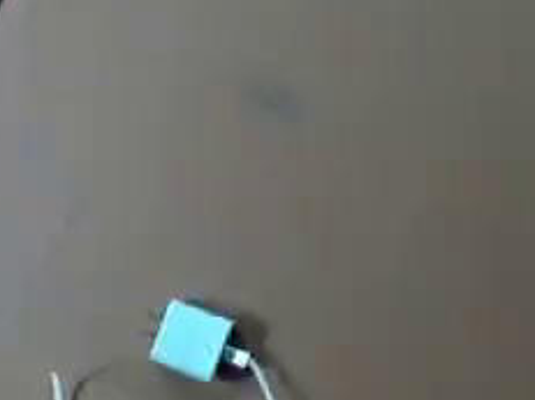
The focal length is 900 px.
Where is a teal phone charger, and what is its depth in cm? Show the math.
Position in the image: (195, 341)
Endpoints: (158, 328), (223, 354)
Size in the image = √((223 - 158)² + (354 - 328)²) = 70 px
True size ≈ 4.4 cm
Depth = focal length · true size / size in the image = 900 · 4.4 / 70 = 56.6 cm
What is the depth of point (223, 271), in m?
0.589
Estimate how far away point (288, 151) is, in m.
0.579
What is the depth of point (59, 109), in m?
0.604
